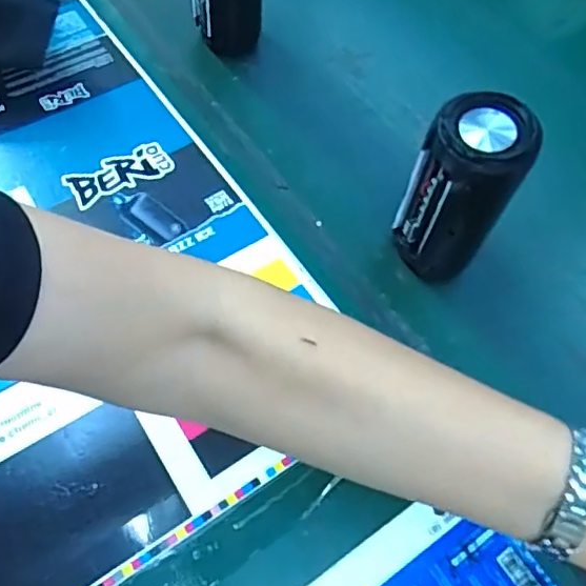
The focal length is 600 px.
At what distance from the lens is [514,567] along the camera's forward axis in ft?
1.226

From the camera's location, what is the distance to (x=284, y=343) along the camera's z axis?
274 mm

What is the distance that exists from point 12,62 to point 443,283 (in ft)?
1.277

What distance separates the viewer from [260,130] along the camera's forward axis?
1.720 ft

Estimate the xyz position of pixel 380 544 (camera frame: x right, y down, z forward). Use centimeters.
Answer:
(4.9, 14.4, 36.8)

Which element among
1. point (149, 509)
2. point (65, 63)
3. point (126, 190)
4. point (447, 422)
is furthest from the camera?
point (65, 63)

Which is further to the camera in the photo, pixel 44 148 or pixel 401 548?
pixel 44 148

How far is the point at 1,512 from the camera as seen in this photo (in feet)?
1.146

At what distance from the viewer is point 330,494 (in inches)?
14.92

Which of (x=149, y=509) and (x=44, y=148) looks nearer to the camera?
(x=149, y=509)

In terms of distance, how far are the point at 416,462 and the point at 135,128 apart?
0.348 metres

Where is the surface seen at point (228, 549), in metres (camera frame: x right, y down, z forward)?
(-0.038, 0.146, 0.357)

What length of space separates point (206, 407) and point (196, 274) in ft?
0.209

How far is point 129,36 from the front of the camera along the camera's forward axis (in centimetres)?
56.1

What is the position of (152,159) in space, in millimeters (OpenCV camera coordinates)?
(-116, -110, 482)

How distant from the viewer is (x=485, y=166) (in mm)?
354

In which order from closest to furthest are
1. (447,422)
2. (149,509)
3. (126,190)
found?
(447,422), (149,509), (126,190)

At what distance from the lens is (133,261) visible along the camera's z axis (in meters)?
0.263

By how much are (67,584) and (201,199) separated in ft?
0.894

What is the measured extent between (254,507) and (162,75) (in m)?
0.384

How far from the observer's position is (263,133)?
20.62 inches

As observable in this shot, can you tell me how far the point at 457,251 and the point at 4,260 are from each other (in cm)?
32.9

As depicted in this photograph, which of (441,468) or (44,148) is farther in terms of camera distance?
(44,148)
